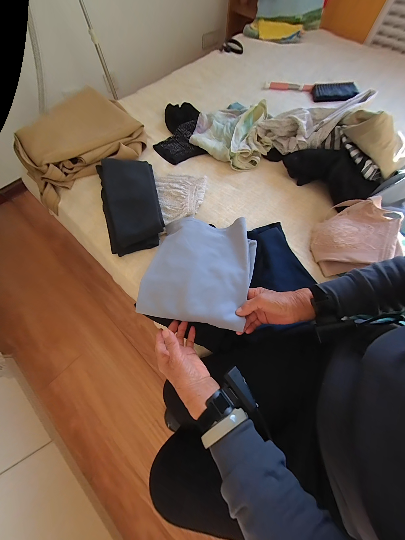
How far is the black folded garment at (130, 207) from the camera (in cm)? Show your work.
Edges: (109, 158), (129, 254)
True size ≈ 30.1 cm
Size in the image = sqrt((129 - 109)^2 + (254 - 158)^2) = 98 px
Focal length ≈ 180 px
Depth = focal length * true size / size in the image = 180 * 30.1 / 98 = 55.3 cm
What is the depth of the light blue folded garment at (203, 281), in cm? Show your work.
Edges: (143, 275), (252, 275)
True size ≈ 27.4 cm
Size in the image = 252 - 143 = 109 px
Depth = focal length * true size / size in the image = 180 * 27.4 / 109 = 45.2 cm
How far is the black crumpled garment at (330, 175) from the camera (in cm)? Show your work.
Edges: (265, 156), (379, 184)
True size ≈ 40.5 cm
Size in the image = sqrt((379 - 265)^2 + (184 - 156)^2) = 117 px
Depth = focal length * true size / size in the image = 180 * 40.5 / 117 = 62.3 cm
